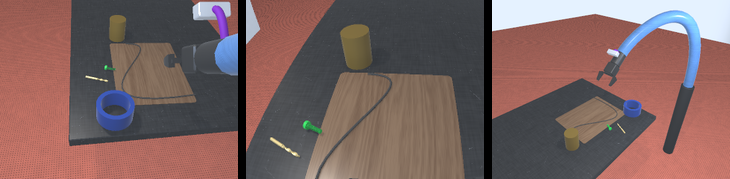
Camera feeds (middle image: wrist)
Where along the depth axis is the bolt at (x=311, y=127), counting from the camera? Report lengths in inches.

About 14.0in from the camera.

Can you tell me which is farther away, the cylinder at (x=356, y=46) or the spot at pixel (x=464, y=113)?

It's the cylinder at (x=356, y=46).

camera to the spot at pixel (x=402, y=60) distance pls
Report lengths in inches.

About 18.7in from the camera.

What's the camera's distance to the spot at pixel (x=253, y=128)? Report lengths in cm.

About 124.8cm.

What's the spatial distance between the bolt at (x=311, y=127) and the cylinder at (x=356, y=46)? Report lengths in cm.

Just about 18.2cm.

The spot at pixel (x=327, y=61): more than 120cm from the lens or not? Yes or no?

No.

